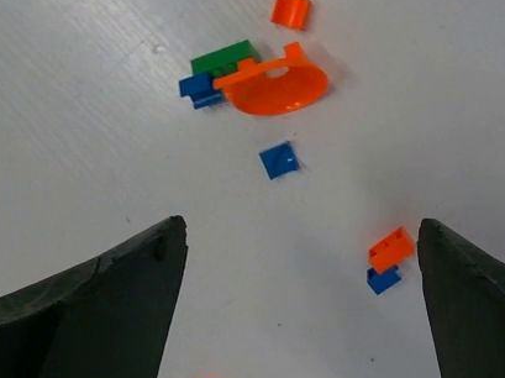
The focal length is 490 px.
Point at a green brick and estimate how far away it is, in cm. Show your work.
Location: (221, 62)
Edges: (192, 73), (255, 50)
Size in the image = sqrt((255 - 192)^2 + (73 - 50)^2) = 67 px
Physical size ≈ 3.3 cm
Depth = focal length * physical size / size in the image = 490 * 3.3 / 67 = 24.1 cm
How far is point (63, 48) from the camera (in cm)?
25.9
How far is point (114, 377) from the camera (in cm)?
9.6
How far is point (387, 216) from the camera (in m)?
0.26
